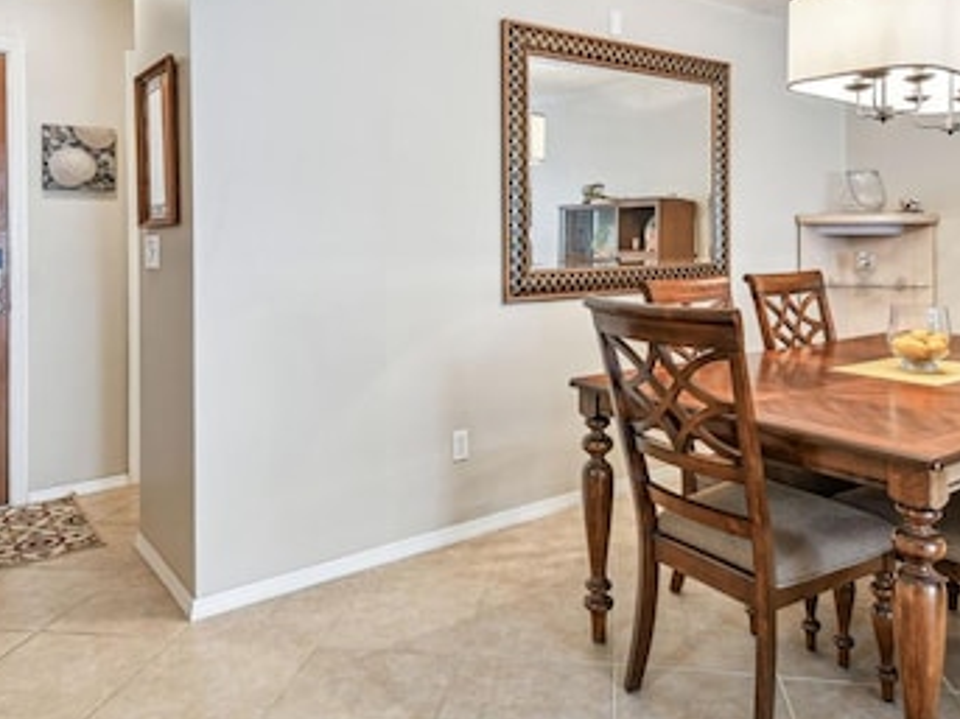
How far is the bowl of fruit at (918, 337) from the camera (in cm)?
243.0
